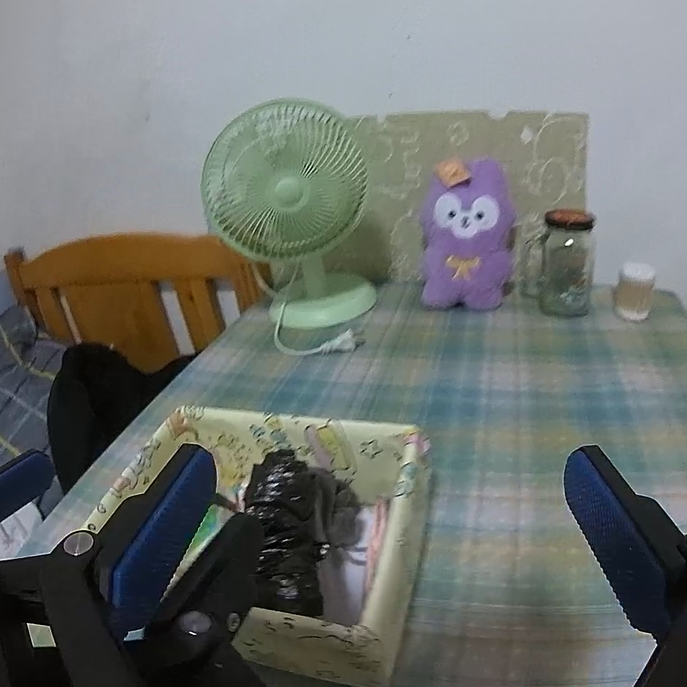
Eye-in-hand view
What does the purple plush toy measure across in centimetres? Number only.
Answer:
12.4
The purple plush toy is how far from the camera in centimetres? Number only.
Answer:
60.8
